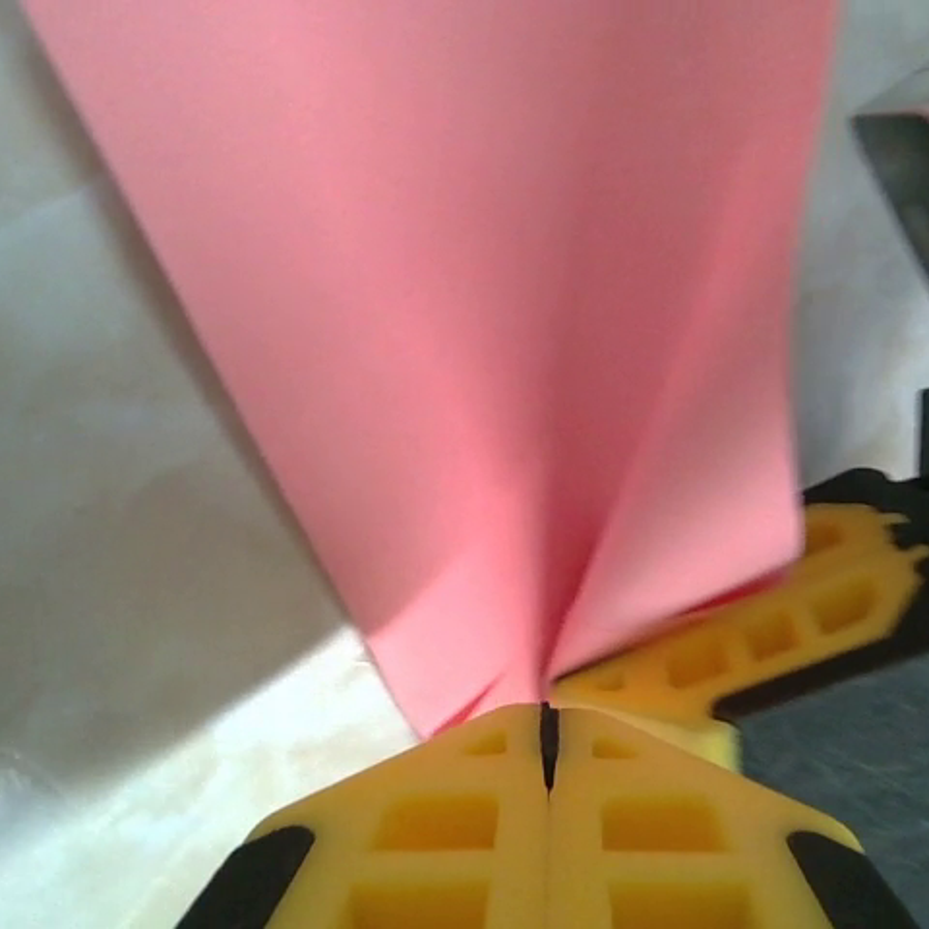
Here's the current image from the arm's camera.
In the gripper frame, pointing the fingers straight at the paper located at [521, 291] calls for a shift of 0.4 centimetres left and 4.7 centimetres up.
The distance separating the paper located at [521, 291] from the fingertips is 6.2 centimetres.
